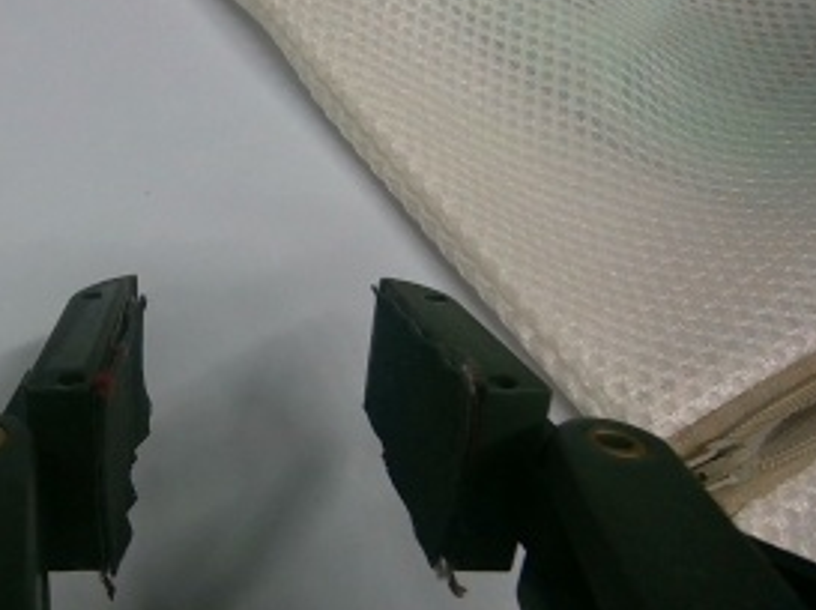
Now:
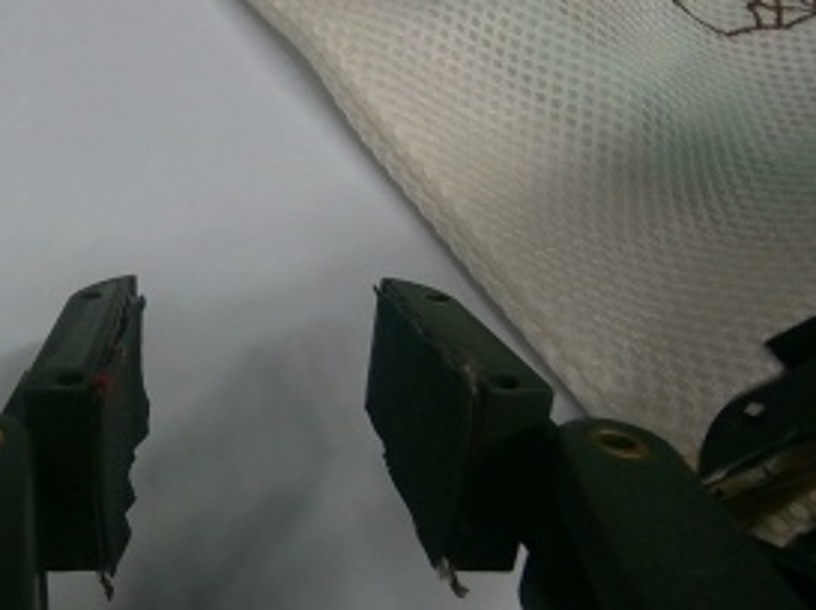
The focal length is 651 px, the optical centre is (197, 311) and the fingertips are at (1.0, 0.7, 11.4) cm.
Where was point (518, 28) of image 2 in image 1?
out of view
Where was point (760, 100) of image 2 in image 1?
[748, 60]
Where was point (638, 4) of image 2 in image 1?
out of view
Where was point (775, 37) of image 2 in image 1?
out of view
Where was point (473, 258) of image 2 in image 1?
[443, 236]
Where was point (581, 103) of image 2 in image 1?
[557, 69]
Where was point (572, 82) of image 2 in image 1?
[547, 48]
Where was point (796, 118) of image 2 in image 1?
[785, 77]
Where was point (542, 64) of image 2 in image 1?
[516, 29]
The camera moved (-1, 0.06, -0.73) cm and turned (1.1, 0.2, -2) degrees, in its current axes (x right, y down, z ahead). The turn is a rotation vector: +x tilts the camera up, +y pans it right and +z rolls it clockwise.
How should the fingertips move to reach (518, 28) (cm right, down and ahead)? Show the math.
Match in image 1: out of view, so can't triangulate
Depth by eye ~ 18.5 cm
Right of the camera = (x - centre x) * depth / focal length = (518 - 197) * 18.5 / 651 = 9.1 cm
Down from the camera = (y - centre y) * depth / focal length = (28 - 311) * 18.5 / 651 = -8.0 cm
Offset = (right, down, depth) - fingertips = (9.1, -8.0, 18.5) - (1.0, 0.7, 11.4) = (8.1, -8.7, 7.1) cm
Between the fingers? no
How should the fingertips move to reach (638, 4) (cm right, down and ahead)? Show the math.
Match in image 1: out of view, so can't triangulate
Depth by eye ~ 19.6 cm
Right of the camera ~ 13.4 cm
Down from the camera ~ -9.4 cm
Offset = (right, down, depth) - fingertips = (13.4, -9.4, 19.6) - (1.0, 0.7, 11.4) = (12.4, -10.1, 8.2) cm
Between the fingers? no
